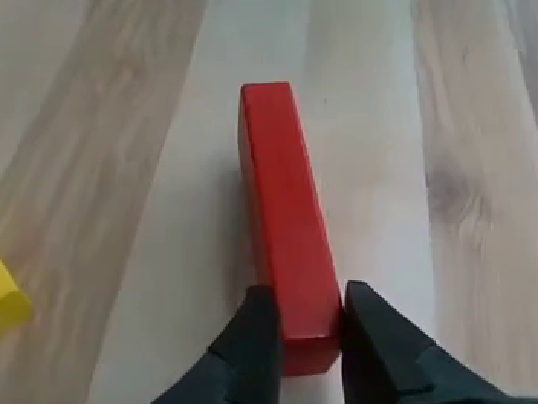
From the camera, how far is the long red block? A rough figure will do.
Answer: The depth is 12 centimeters.
